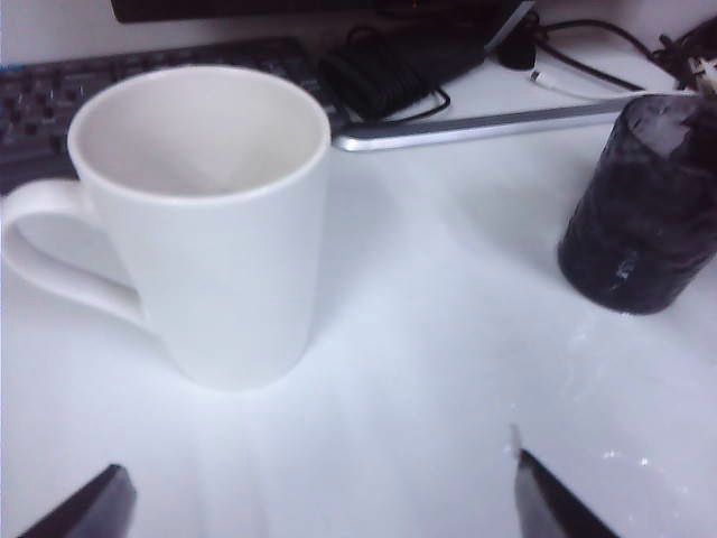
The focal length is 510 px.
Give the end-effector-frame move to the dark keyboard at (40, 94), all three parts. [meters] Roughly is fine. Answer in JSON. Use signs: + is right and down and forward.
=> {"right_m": -0.22, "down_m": -0.02, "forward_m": 0.30}
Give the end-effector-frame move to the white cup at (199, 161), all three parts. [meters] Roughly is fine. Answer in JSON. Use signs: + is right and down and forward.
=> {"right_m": -0.06, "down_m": -0.01, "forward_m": 0.15}
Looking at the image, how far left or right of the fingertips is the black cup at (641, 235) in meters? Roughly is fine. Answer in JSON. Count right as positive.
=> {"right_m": 0.14}
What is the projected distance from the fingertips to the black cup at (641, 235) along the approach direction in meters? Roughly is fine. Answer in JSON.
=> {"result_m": 0.16}
